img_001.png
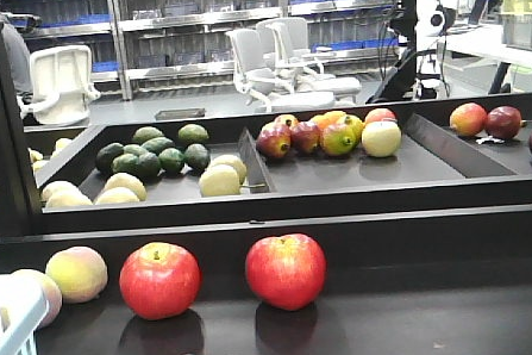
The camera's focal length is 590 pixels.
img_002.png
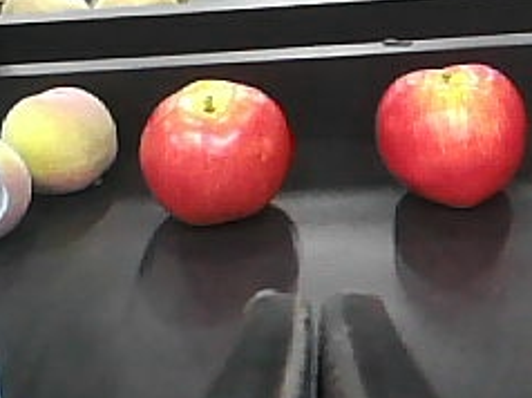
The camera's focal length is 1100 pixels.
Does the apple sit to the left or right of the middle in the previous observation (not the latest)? left
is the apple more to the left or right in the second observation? right
